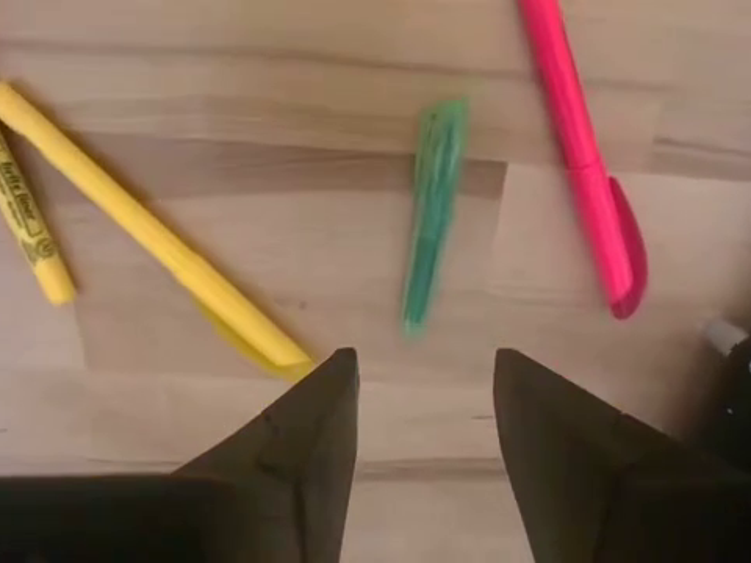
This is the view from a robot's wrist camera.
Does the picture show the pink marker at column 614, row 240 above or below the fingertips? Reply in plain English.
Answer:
The pink marker at column 614, row 240 appears above the fingertips in the picture.
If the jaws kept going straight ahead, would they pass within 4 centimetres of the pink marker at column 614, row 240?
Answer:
No
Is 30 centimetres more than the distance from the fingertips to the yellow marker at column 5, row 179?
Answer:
Yes
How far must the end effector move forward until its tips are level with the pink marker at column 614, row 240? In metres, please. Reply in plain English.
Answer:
To be level with the pink marker at column 614, row 240, the gripper must still advance 0.078 metres.
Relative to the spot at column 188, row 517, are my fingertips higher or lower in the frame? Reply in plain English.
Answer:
In the frame, the fingertips appear higher than the spot at column 188, row 517.
